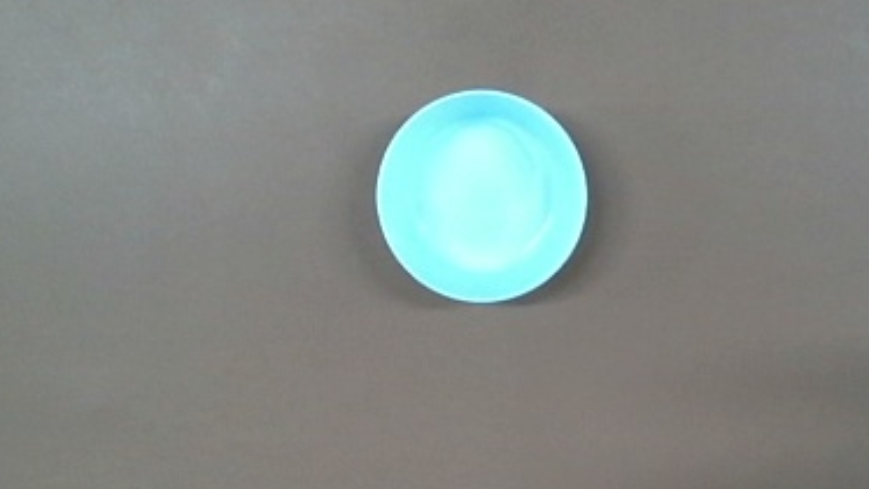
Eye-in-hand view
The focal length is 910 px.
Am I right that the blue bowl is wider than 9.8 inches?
No.

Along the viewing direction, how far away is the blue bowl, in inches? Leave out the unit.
21.7

